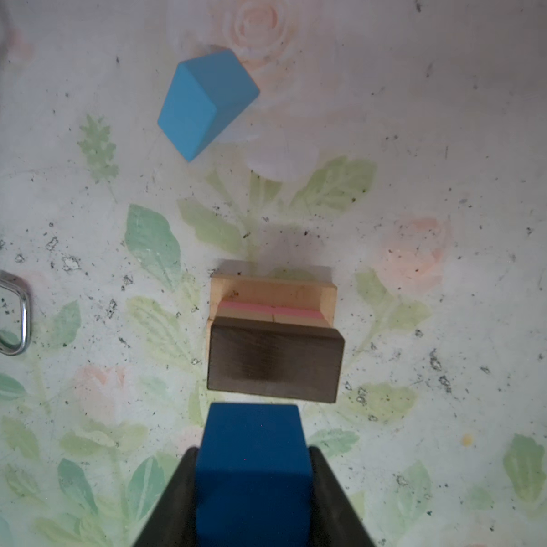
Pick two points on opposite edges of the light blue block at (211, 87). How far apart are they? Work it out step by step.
Physical size ≈ 5.5 cm
Edges: (164, 133), (238, 61)
Size in pixels = sqrt((238 - 164)^2 + (133 - 61)^2) = 103 px
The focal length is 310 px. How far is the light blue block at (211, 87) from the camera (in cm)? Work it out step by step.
Depth = focal length * physical size / size in pixels = 310 * 5.5 / 103 = 16.6 cm
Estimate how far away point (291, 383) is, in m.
0.138
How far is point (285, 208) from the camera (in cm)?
18.6
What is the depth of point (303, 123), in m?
0.177
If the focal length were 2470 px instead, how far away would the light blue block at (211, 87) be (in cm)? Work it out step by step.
Depth = focal length * physical size / size in pixels = 2470 * 5.5 / 103 = 131.9 cm
